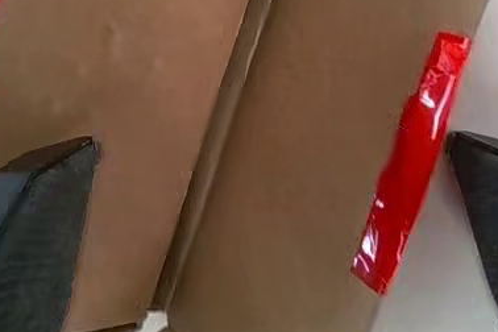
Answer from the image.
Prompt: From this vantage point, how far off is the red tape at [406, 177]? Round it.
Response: I'd estimate 9 centimeters.

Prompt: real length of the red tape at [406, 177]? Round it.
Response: About 4 centimeters.

